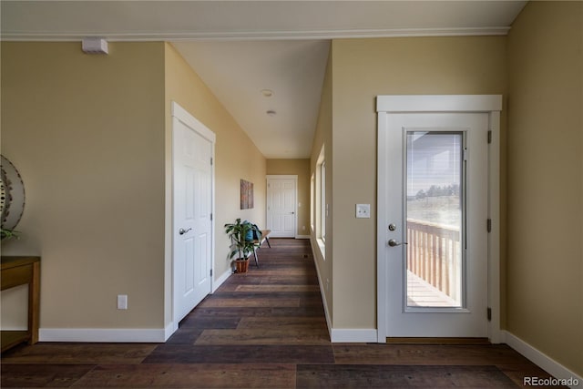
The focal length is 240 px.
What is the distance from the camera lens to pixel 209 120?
9.78 feet

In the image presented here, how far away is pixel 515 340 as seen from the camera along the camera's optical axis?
1.88 metres

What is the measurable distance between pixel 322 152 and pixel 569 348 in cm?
275

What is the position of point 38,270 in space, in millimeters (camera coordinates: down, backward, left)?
(632, -1989, 2113)

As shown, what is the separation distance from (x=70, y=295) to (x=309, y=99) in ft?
10.8

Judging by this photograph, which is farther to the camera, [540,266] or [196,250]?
[196,250]

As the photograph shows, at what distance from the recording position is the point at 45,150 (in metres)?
2.03

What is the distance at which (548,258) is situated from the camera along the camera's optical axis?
1637mm

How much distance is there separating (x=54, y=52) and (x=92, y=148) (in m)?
0.88

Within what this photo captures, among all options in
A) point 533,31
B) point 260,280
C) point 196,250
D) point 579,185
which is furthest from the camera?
point 260,280

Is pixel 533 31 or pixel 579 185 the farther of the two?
pixel 533 31

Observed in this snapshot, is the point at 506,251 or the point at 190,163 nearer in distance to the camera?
the point at 506,251

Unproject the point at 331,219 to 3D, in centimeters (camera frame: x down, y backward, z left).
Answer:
(22, -213, -36)

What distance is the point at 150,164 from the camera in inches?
80.2

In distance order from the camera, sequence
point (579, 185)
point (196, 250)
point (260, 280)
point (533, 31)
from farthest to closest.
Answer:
point (260, 280), point (196, 250), point (533, 31), point (579, 185)

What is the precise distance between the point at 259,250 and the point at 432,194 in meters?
4.36

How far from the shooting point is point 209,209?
304 cm

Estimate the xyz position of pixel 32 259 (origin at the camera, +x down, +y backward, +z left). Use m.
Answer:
(0.53, -1.95, 2.13)

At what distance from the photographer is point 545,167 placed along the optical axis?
166 centimetres

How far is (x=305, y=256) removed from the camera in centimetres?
506

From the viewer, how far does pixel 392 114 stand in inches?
78.7

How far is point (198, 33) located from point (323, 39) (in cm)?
106

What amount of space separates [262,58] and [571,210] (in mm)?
2626
